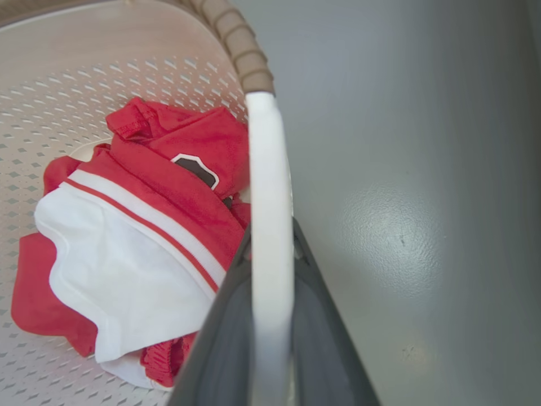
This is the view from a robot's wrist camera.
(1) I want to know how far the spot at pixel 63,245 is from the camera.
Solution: About 16.2 cm.
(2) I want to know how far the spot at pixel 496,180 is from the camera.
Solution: About 22.3 cm.
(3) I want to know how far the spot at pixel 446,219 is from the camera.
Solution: About 23.1 cm.
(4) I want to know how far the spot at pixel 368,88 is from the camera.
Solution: About 25.0 cm.
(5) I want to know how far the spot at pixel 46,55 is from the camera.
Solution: About 15.3 cm.
